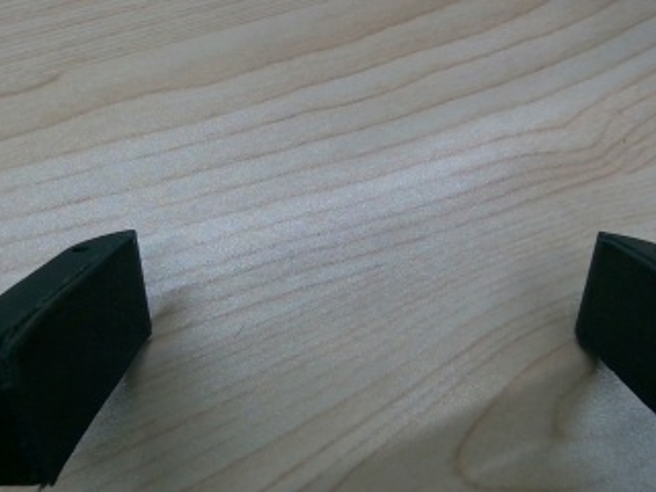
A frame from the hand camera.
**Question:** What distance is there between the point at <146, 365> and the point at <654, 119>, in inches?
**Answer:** 7.1 in.

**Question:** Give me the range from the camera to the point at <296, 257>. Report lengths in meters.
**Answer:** 0.127 m.

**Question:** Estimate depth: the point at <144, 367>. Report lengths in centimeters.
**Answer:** 11.4 cm.

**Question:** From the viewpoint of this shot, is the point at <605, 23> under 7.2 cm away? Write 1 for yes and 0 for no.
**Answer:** 0

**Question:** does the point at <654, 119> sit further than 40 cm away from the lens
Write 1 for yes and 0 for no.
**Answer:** 0

